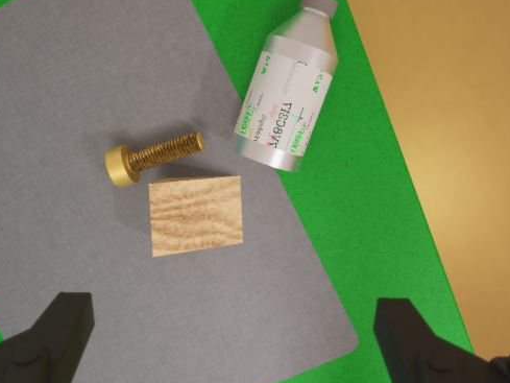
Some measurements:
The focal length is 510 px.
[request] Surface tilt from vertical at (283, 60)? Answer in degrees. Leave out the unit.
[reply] 73
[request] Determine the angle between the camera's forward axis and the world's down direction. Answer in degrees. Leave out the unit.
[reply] 10
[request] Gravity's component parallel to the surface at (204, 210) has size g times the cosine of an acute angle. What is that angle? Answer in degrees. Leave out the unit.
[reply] 54
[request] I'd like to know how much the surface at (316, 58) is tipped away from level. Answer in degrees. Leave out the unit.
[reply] 29
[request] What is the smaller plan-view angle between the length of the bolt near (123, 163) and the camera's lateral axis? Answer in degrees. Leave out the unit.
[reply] 17
